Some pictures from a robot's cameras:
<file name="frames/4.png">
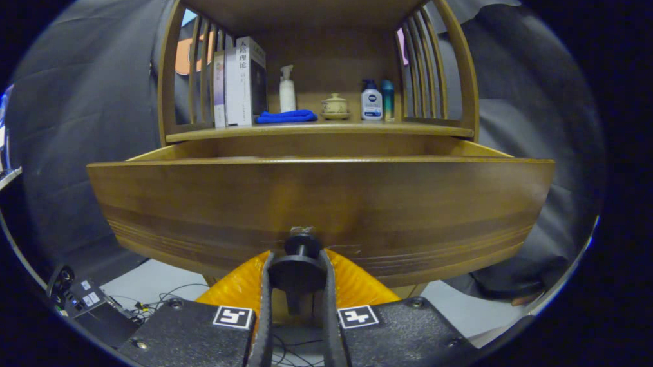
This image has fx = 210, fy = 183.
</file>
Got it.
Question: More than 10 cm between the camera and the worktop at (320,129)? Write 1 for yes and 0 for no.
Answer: 1

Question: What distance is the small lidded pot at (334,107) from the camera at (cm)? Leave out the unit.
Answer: 52.0

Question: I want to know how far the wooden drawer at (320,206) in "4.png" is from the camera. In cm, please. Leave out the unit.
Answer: 13.4

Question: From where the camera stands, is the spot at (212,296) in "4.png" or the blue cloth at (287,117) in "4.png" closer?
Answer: spot at (212,296) in "4.png"

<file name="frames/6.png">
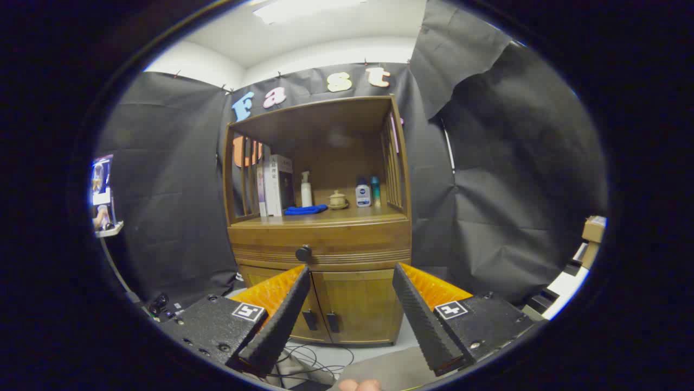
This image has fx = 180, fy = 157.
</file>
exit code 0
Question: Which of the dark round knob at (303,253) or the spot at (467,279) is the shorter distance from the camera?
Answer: dark round knob at (303,253)

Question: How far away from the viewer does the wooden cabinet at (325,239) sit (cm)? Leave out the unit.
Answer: 42.8

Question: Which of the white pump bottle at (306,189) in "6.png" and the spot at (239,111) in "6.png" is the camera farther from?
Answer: spot at (239,111) in "6.png"

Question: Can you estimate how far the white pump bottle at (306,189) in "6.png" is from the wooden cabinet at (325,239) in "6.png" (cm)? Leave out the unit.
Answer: 38.0

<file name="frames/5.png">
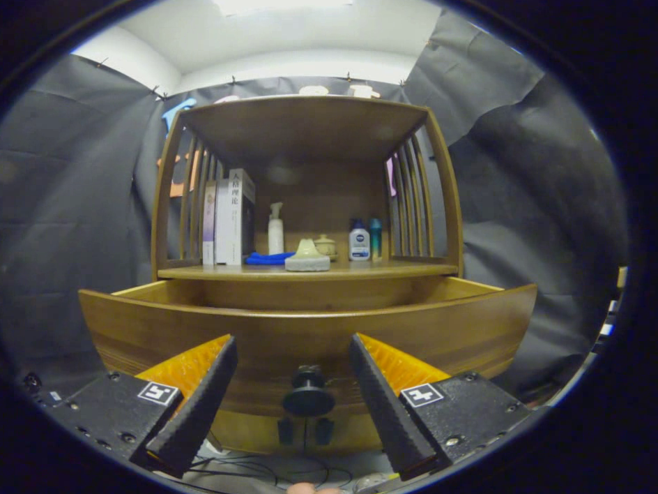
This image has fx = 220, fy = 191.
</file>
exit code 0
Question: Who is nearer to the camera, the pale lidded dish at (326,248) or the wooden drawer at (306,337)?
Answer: wooden drawer

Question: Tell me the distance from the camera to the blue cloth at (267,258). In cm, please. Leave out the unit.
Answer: 52.3

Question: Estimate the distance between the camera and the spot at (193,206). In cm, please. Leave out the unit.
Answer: 45.0

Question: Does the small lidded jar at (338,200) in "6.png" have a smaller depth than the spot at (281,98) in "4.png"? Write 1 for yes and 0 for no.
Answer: 0

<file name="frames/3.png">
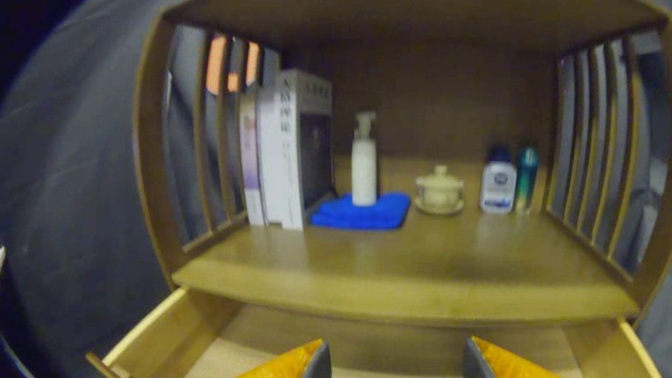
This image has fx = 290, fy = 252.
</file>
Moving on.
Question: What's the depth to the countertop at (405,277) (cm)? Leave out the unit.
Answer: 27.1

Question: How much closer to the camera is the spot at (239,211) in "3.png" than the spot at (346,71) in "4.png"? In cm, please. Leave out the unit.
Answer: 7.7

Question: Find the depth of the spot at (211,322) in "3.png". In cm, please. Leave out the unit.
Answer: 32.4

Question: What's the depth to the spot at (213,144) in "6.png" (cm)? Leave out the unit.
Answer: 101.1

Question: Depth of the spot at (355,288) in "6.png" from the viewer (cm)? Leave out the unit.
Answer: 43.0

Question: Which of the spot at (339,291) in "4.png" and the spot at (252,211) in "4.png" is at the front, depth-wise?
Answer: spot at (339,291) in "4.png"

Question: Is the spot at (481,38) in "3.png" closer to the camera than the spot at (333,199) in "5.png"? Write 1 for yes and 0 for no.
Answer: 1

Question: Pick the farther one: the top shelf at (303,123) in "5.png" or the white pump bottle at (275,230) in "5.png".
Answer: white pump bottle

